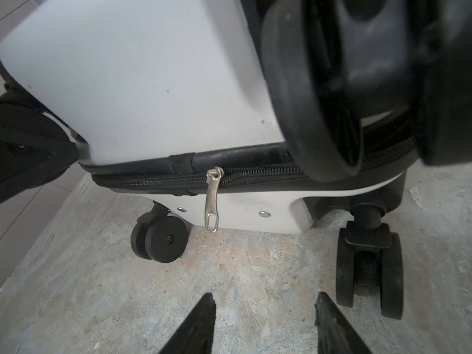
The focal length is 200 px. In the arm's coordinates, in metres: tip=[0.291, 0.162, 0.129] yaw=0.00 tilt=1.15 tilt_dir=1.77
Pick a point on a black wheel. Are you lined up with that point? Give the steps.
Black wheel: at (167, 232)
Spot straight below the gripper: (312, 325)
Gap right in the image ≈ -0.163 m
Gap up in the image ≈ 0.100 m
Image right, in the arm's axes = (cos(yaw), sin(yaw)) = (cos(0.00), sin(0.00)) = (1.000, 0.000)
Image up, in the arm's axes = (-sin(yaw), cos(yaw)) = (0.000, 1.000)
Move = gap right × image right + gap up × image up = -0.163 × (1.000, 0.000) + 0.100 × (0.000, 1.000) = (-0.163, 0.100) m
New position = tip + move = (0.291, 0.162) + (-0.163, 0.100) = (0.128, 0.262) m
Length of the move = √((-0.163)² + 0.100²) = 0.191 m
Lined up (within 0.02 m)? 0.191 ≥ 0.02, so no
